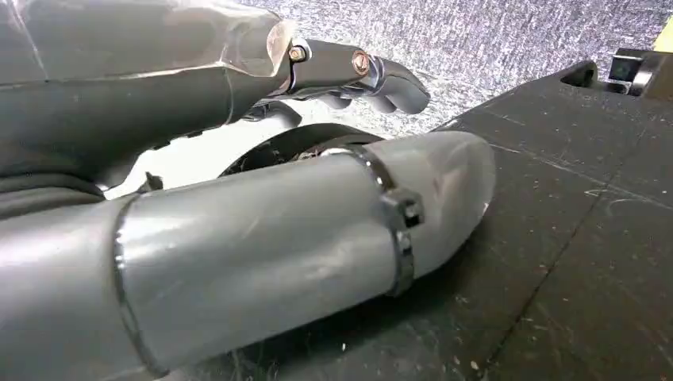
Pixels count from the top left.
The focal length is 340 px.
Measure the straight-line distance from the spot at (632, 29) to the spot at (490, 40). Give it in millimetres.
about 228 millimetres
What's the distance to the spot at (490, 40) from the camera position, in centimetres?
about 68.7 centimetres
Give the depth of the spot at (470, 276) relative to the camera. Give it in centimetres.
about 6.0 centimetres
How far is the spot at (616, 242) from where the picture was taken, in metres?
about 0.062 metres
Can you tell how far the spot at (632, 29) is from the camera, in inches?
about 20.9 inches
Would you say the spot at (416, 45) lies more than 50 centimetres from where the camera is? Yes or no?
yes
